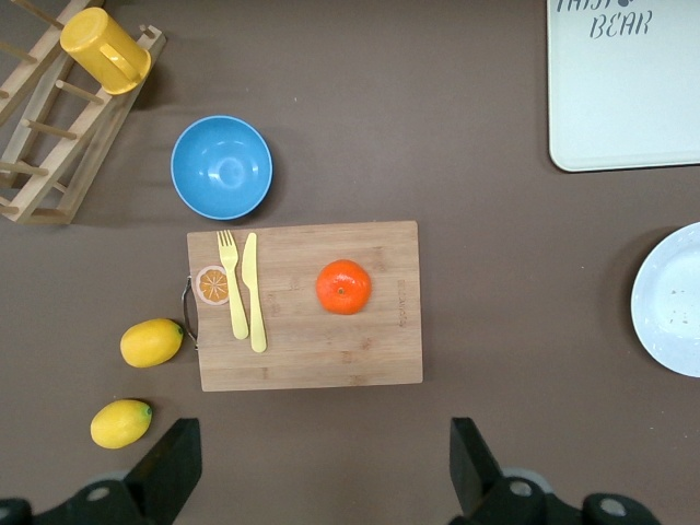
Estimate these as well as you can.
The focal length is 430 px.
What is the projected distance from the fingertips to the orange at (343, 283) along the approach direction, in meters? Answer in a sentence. Along the gripper's pointing direction, the orange at (343, 283) lies ahead of the fingertips by 0.391 m.
